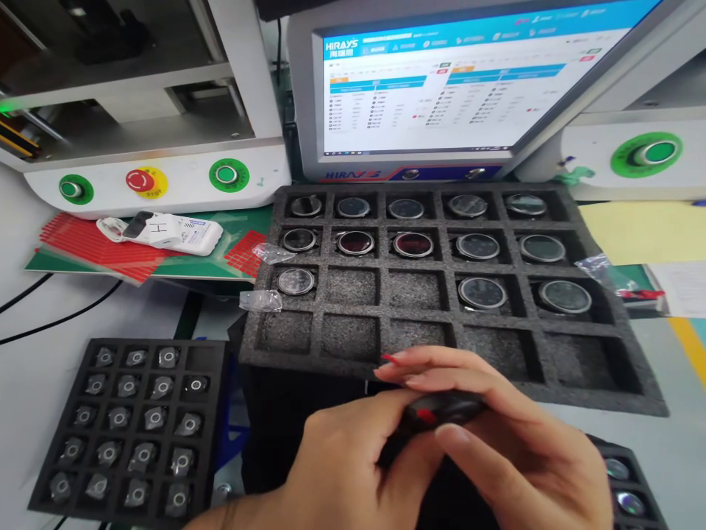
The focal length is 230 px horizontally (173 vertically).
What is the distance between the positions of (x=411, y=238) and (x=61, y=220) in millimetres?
591

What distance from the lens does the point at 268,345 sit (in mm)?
249

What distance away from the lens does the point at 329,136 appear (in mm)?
287

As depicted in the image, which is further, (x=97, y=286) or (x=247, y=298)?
(x=97, y=286)

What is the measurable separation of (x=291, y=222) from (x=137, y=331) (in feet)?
2.248

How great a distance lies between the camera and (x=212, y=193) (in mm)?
307

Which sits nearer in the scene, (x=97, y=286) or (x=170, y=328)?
(x=97, y=286)

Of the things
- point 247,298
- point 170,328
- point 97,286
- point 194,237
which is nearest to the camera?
point 247,298

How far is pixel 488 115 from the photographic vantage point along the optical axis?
11.16 inches

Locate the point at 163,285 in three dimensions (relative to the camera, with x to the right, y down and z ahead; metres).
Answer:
(-0.588, 0.085, 0.617)

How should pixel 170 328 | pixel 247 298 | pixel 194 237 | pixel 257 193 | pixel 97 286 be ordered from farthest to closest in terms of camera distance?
pixel 170 328
pixel 97 286
pixel 257 193
pixel 194 237
pixel 247 298

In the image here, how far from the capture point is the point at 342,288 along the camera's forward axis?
289mm

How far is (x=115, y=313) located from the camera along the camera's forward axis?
0.471 meters

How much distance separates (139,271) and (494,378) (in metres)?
0.419

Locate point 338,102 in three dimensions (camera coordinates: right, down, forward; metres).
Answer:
(-0.016, -0.222, 0.247)

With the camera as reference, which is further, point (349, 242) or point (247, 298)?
point (349, 242)

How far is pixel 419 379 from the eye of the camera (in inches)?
5.55

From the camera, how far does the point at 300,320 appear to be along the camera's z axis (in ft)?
0.868

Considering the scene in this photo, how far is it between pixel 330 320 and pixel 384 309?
0.197ft

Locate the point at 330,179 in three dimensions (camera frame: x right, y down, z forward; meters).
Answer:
(-0.034, -0.169, 0.356)

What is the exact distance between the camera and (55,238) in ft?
0.952

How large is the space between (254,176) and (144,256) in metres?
0.236

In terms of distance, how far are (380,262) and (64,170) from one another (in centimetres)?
57.5
